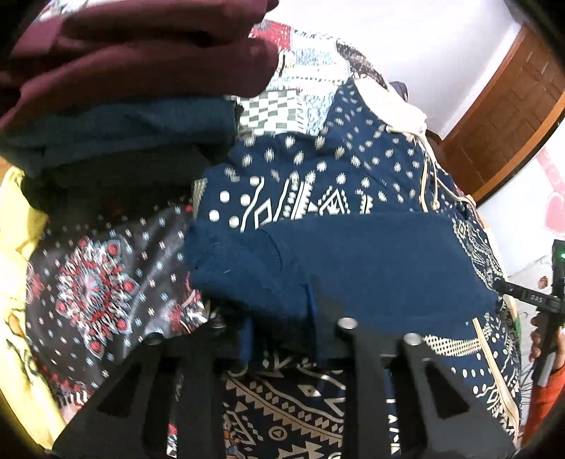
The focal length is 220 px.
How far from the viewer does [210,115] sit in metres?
0.151

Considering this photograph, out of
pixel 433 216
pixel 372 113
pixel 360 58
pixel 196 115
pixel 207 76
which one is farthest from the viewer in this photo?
pixel 360 58

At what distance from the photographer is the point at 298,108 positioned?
278 millimetres

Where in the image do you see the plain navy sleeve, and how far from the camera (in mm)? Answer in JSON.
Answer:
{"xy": [353, 261], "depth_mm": 151}

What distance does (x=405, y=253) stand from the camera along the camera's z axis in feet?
0.549

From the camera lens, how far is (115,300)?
0.135m

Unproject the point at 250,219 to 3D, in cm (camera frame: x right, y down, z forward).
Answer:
(-2.5, -0.6, 16.4)

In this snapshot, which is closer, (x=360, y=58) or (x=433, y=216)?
(x=433, y=216)

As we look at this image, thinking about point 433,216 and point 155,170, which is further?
point 433,216

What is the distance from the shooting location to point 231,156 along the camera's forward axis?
192 mm

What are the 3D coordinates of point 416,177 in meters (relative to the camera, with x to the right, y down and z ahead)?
(0.164, -0.062, 0.228)

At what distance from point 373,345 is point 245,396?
9.0cm

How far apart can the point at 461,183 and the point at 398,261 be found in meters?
2.047

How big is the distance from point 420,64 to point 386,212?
1740mm

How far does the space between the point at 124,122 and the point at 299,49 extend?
0.559 meters

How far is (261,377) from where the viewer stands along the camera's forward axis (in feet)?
0.357

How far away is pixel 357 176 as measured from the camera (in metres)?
0.208

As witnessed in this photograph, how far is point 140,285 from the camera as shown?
159 millimetres
